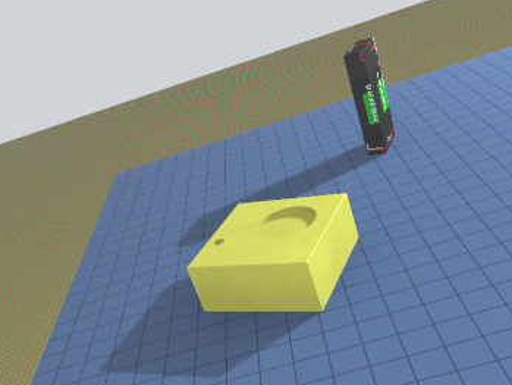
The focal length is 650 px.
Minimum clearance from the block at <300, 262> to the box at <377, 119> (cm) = 12.9
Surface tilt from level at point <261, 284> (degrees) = 90
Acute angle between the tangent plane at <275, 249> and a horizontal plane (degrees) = 0
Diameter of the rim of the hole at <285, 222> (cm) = 3.9
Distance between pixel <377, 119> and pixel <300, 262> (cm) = 20.8
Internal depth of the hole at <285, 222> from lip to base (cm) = 0.4
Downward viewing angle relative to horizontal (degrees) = 23
